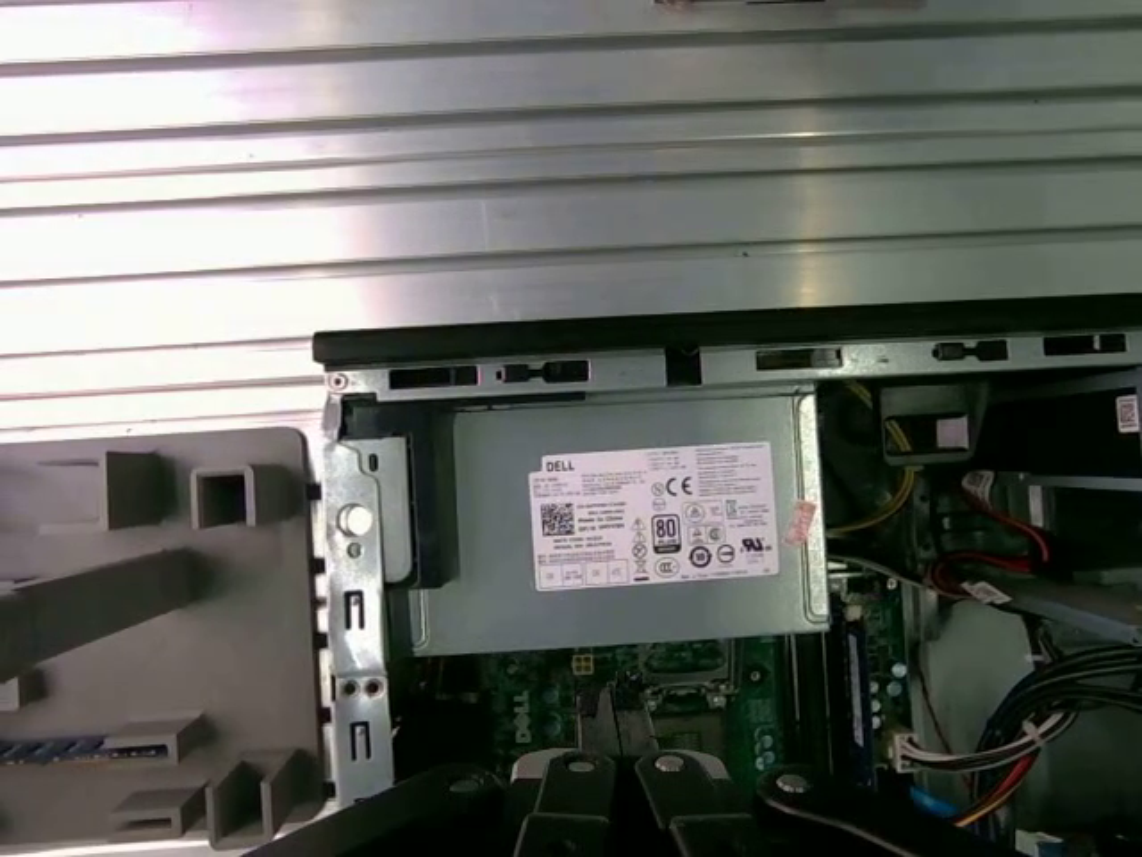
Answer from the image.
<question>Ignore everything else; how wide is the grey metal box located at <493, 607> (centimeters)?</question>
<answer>7.7 cm</answer>
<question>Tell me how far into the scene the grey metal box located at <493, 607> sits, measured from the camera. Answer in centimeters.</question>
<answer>22.2 cm</answer>
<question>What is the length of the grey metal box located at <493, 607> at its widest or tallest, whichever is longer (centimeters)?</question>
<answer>11.2 cm</answer>
